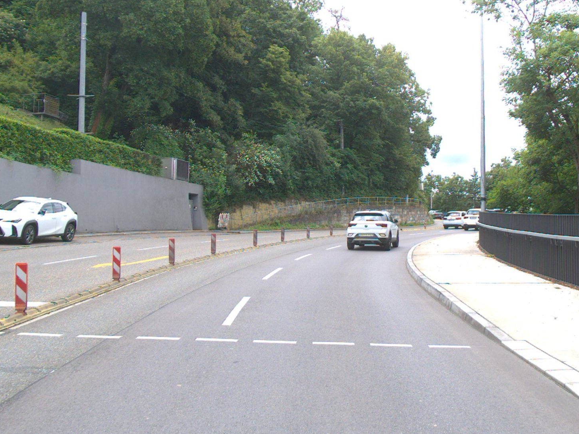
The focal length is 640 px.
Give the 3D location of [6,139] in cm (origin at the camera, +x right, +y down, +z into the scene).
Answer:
(-1125, -297, 2625)

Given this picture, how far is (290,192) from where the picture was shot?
51.3m

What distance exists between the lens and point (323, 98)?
191 ft

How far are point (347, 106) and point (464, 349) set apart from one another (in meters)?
52.4

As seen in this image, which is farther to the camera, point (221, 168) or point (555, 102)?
point (221, 168)

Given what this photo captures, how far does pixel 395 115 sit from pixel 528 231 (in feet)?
163

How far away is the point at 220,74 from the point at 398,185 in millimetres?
24193

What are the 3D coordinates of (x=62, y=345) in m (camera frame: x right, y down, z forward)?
(-2.51, 1.36, 7.30)

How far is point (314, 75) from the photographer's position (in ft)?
196

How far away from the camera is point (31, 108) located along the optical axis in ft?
139

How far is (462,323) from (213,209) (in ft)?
110

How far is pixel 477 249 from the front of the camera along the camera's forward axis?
75.0 feet

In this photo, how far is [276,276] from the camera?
50.6ft

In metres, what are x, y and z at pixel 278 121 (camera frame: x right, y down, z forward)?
(-0.92, -7.73, 54.19)

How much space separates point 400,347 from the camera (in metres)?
7.52

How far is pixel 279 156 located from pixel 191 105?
24.2ft

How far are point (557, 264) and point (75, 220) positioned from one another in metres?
18.6

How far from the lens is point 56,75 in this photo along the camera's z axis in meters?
44.3

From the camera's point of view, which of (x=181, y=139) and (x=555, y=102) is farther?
(x=181, y=139)

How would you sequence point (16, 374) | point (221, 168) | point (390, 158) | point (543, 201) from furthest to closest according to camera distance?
point (390, 158) → point (221, 168) → point (543, 201) → point (16, 374)

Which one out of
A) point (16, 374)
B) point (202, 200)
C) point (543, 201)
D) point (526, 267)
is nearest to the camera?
point (16, 374)

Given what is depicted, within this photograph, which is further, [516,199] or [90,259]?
[516,199]

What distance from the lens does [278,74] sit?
55.8 m
